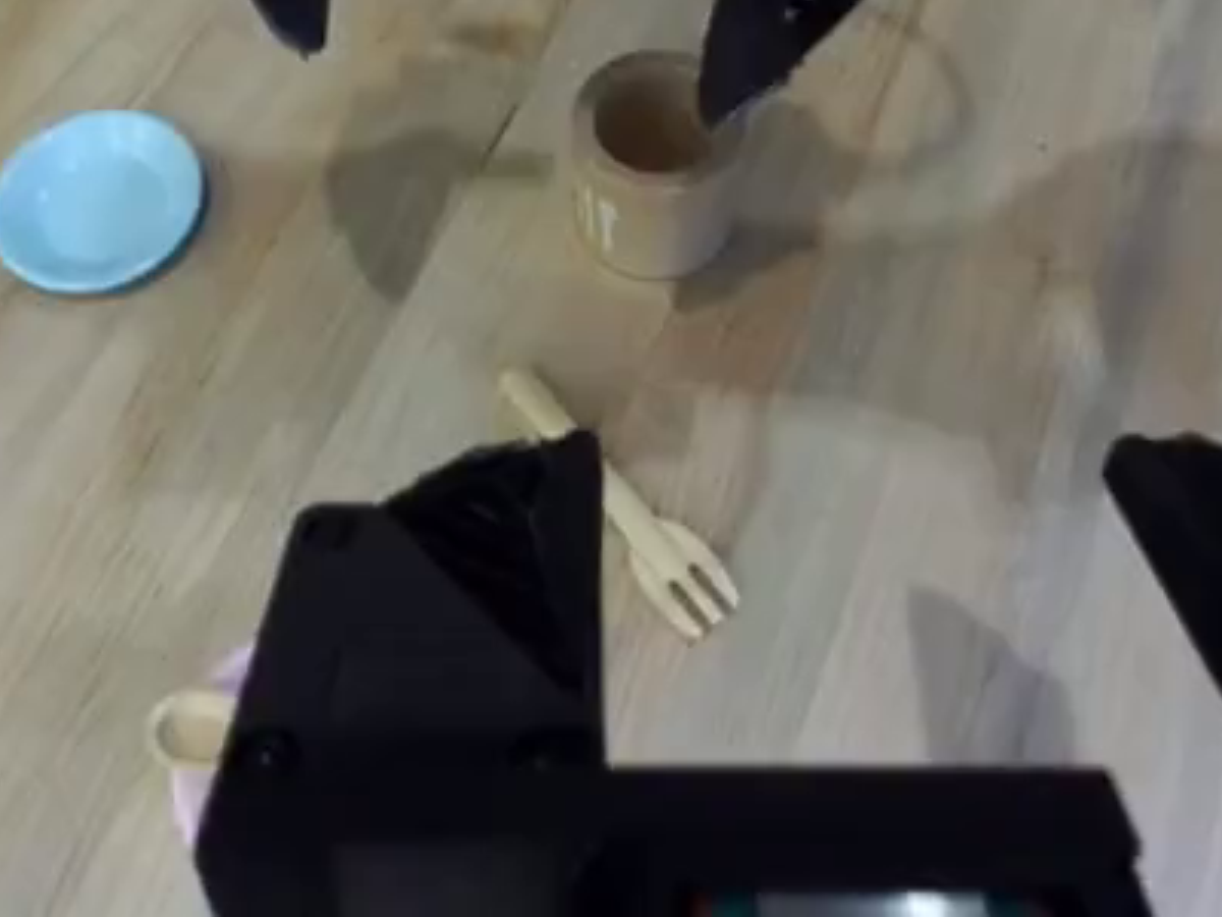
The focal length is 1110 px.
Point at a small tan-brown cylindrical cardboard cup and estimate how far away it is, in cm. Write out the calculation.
Pixel: (664, 209)
Endpoints: (641, 277), (665, 52)
Size in the image = √((665 - 641)² + (277 - 52)²) = 226 px
True size ≈ 7.8 cm
Depth = focal length · true size / size in the image = 1110 · 7.8 / 226 = 38.3 cm
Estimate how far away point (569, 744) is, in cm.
10.6
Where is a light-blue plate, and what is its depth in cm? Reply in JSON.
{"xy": [102, 184], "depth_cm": 42.5}
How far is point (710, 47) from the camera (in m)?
0.279
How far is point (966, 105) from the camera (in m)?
0.438
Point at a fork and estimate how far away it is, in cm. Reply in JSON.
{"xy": [679, 570], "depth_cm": 36.0}
